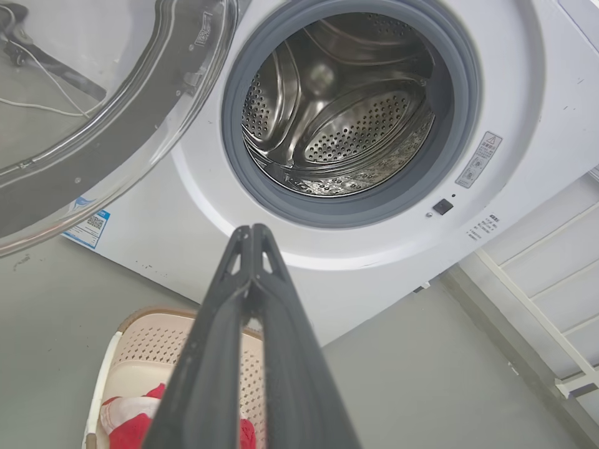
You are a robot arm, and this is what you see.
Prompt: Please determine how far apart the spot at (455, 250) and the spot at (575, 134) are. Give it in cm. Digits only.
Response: 22.6

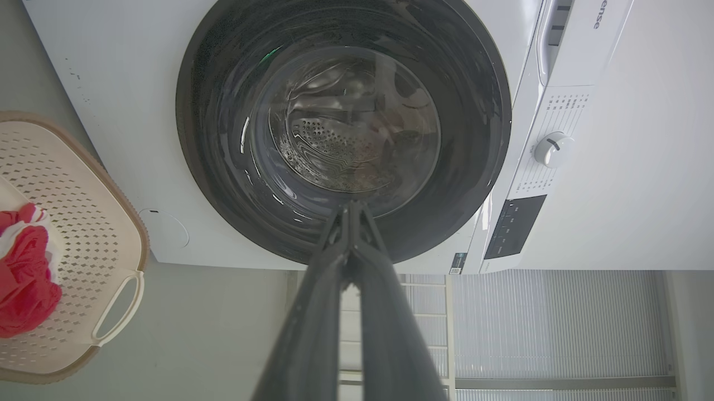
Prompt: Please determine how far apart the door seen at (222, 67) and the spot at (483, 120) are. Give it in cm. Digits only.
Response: 36.5

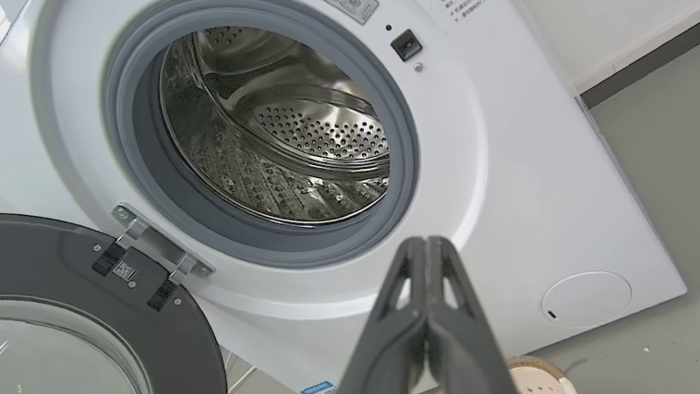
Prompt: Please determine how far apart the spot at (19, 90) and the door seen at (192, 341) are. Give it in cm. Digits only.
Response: 33.6

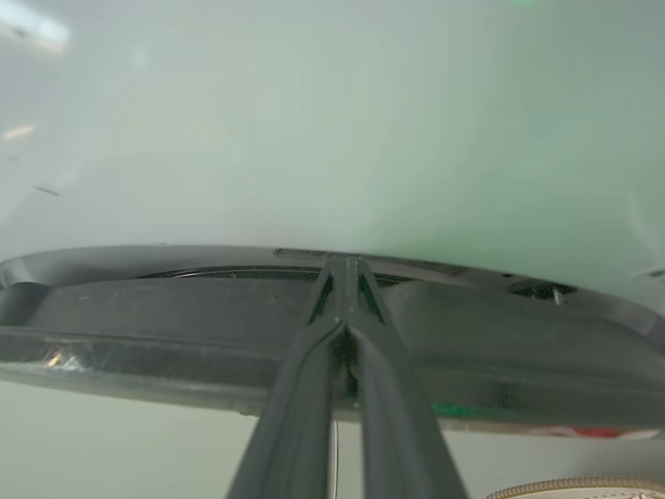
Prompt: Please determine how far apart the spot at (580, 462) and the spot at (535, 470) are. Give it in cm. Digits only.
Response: 6.0

